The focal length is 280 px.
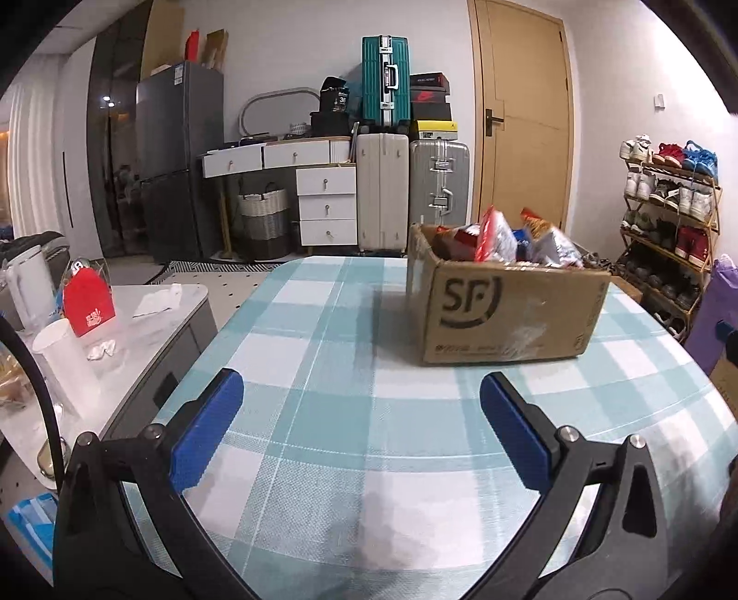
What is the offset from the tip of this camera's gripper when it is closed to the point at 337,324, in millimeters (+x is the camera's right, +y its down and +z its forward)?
(-38, 21, 309)

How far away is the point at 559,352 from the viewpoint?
0.965 ft

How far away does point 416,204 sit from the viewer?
1721 millimetres

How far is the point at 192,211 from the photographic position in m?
1.867

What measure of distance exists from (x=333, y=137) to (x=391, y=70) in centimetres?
60.3

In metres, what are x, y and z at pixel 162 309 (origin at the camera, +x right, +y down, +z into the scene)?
(-0.562, 0.059, 0.653)

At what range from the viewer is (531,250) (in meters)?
0.308

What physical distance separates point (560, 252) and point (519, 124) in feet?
7.688

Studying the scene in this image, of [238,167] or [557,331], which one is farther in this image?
[238,167]

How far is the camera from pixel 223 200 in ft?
6.565

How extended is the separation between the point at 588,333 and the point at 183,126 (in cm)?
246.2

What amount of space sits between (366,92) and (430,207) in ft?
2.871

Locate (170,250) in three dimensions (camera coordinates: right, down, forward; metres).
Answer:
(-1.681, -0.336, 2.073)

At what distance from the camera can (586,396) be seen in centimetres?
24.3

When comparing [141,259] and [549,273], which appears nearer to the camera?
[549,273]

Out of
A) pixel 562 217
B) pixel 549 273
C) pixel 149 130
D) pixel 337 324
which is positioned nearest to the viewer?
pixel 549 273

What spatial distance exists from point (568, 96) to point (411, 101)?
65.03 inches

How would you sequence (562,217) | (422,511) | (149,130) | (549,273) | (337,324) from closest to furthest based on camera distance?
(422,511)
(549,273)
(337,324)
(149,130)
(562,217)

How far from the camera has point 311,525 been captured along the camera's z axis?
0.170 m

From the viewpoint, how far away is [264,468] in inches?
8.62

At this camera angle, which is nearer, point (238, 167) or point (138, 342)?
point (138, 342)

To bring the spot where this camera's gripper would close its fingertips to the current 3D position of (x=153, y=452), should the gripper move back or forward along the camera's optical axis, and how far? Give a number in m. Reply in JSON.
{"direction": "back", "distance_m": 0.079}

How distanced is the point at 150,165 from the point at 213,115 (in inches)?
27.40

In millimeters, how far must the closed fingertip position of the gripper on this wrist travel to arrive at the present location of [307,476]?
168

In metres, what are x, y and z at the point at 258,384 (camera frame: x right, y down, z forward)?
(-0.128, 0.118, 0.321)

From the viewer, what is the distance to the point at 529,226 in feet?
1.026

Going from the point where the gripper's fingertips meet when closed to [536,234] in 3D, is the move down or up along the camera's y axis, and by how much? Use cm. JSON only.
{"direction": "up", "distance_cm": 10.4}
